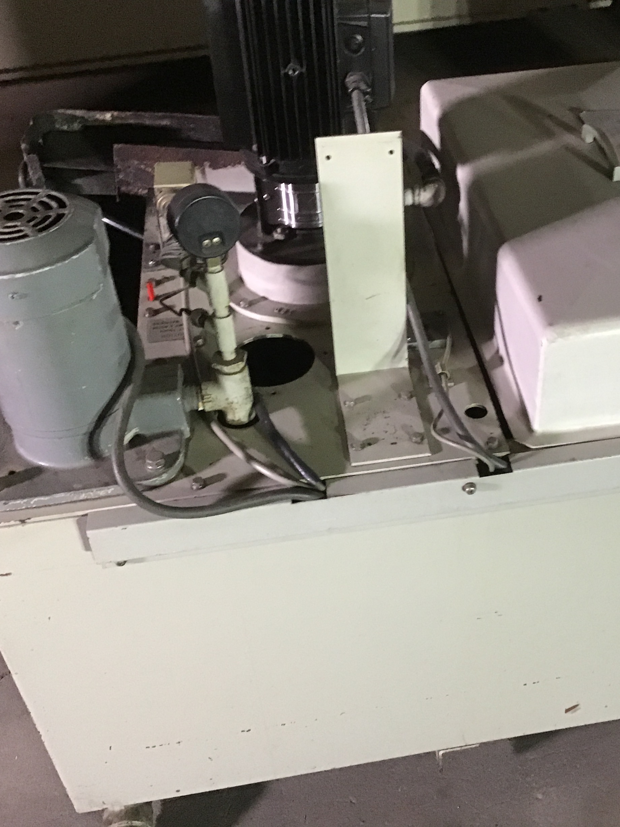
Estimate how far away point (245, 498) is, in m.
0.838
